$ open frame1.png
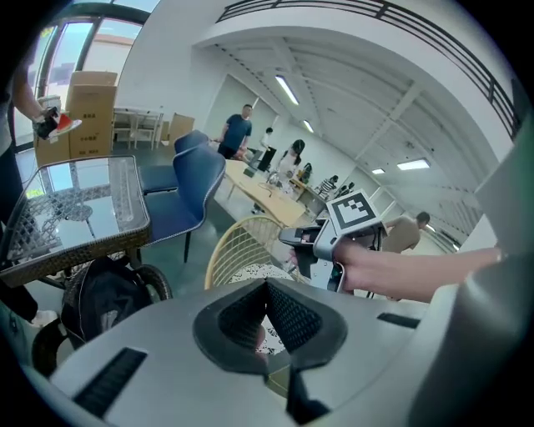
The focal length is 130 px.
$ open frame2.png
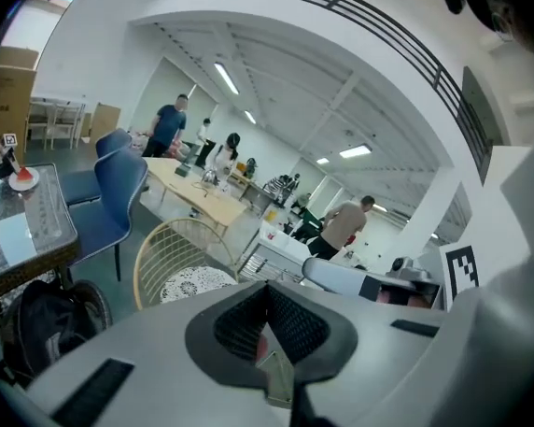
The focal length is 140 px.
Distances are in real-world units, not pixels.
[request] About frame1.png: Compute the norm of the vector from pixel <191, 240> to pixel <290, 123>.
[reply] roughly 625 cm
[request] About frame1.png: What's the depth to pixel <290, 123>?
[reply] About 503 cm.
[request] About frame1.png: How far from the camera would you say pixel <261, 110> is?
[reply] The camera is 413 cm from pixel <261, 110>.
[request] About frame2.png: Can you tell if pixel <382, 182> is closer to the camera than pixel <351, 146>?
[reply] no
